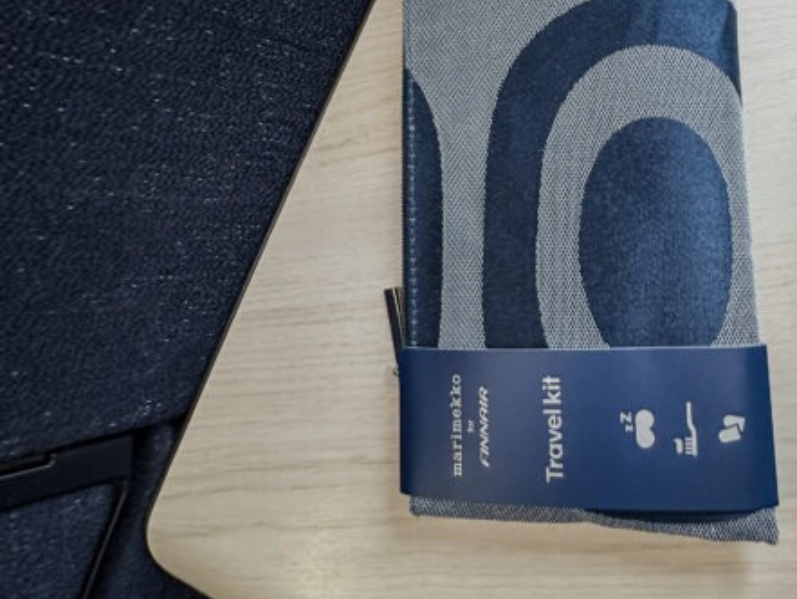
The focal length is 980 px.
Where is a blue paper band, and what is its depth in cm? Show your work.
Position in the image: (590, 426)
Endpoints: (403, 423), (770, 433)
Apparent span = √((770 - 403)² + (433 - 423)²) = 367 px
True span ≈ 11.8 cm
Distance from the camera = focal length · true span / apparent span = 980 · 11.8 / 367 = 31.5 cm
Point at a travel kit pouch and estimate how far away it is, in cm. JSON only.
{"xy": [583, 219], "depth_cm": 33.3}
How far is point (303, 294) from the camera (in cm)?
35.9
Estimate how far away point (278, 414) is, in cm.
35.5
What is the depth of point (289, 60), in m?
0.391
